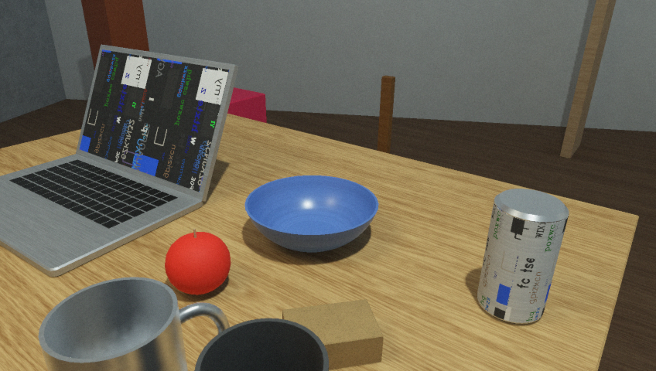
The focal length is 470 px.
1. camera to the mug at (121, 328) distance pls
(A) 0.361 m
(B) 0.590 m
(C) 0.221 m
(A) 0.361 m
2. what's the real distance the can at (521, 254) to the box at (343, 331)
(A) 0.103 m
(B) 0.060 m
(C) 0.035 m
(D) 0.178 m
(D) 0.178 m
3. Which is the far one, the box at (343, 331) or the laptop at (121, 161)?
(A) the laptop
(B) the box
(A) the laptop
4. Guess how far the can at (521, 254) is from the lens.
(A) 0.429 m
(B) 0.792 m
(C) 0.126 m
(D) 0.232 m
(A) 0.429 m
